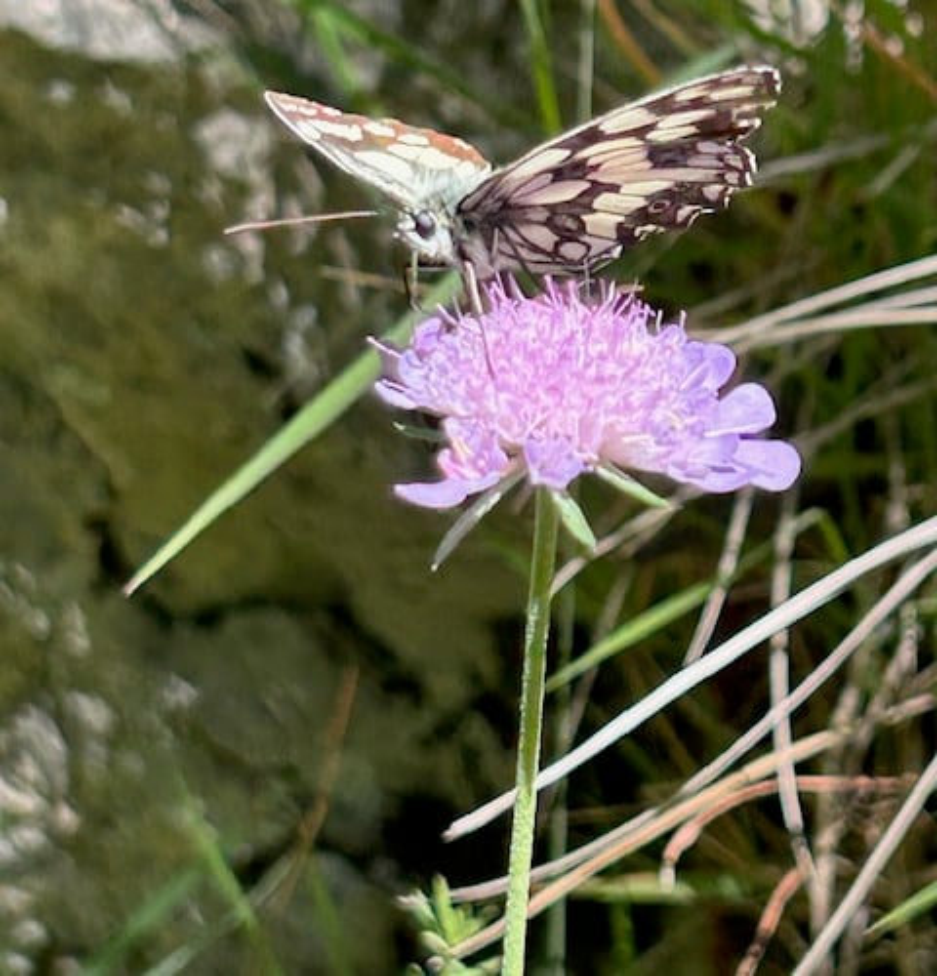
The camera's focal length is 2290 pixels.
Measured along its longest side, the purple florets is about 29 millimeters.
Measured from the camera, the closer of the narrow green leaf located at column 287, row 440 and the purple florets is the purple florets.
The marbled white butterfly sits 179 millimeters from the camera.
